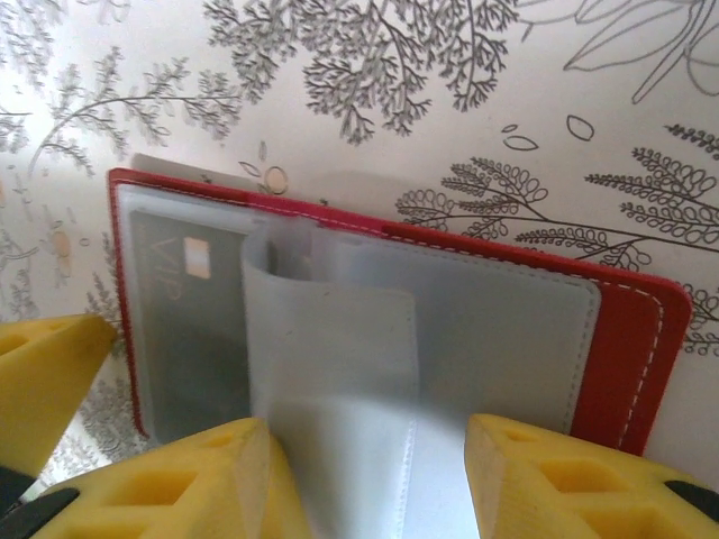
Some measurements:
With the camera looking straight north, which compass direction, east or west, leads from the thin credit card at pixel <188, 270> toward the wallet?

East.

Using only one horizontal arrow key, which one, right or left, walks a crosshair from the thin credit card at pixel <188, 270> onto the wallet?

Right.

